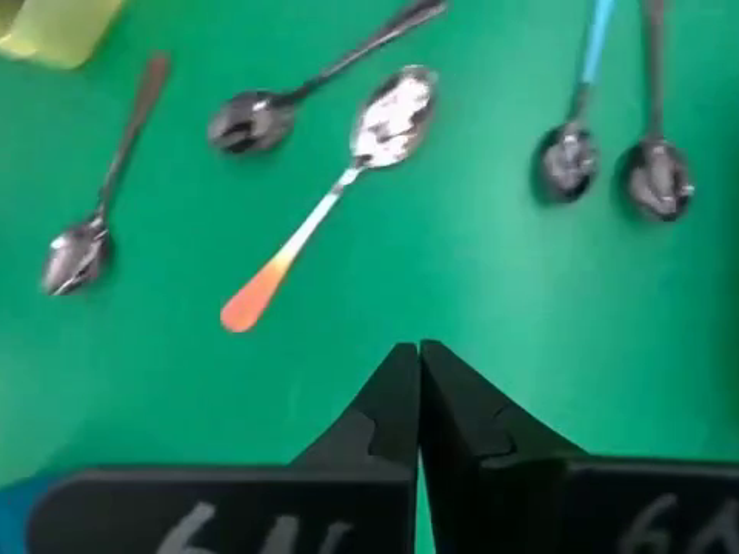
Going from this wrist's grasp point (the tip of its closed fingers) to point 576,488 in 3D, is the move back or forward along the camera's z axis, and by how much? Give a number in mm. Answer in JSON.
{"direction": "back", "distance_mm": 67}

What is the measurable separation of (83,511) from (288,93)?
1.053 ft

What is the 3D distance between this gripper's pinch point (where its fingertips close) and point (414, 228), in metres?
0.23

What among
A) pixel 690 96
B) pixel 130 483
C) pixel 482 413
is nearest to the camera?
pixel 130 483

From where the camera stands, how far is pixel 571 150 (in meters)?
0.30

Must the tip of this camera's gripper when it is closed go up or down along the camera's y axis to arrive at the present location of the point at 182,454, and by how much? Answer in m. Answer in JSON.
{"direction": "down", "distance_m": 0.106}

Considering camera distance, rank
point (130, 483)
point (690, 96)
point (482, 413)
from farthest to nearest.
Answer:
point (690, 96), point (482, 413), point (130, 483)

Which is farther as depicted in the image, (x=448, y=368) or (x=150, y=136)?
(x=150, y=136)

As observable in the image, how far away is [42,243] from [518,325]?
332mm

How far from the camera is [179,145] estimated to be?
334 millimetres

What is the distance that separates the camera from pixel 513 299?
32.5 centimetres

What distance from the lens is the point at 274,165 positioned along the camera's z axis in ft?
1.08

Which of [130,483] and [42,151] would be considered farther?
[42,151]

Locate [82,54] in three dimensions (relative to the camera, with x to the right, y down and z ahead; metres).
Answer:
(-0.190, -0.147, 0.323)

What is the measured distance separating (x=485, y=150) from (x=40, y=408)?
0.36 meters

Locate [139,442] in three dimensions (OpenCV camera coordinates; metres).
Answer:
(-0.163, 0.117, 0.348)

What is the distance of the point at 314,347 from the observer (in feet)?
1.10

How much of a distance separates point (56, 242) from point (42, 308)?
0.05m

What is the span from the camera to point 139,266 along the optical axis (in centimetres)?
34.1

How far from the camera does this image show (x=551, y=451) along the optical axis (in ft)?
0.20

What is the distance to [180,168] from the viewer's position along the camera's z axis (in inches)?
13.18

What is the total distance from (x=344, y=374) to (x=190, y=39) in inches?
9.71

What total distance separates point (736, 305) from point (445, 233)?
0.19 metres

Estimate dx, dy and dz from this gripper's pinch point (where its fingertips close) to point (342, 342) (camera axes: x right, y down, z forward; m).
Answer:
(-0.026, 0.025, 0.225)

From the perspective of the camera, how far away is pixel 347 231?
1.084 feet

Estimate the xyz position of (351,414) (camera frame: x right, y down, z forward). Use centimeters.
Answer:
(-0.3, 2.0, 7.1)
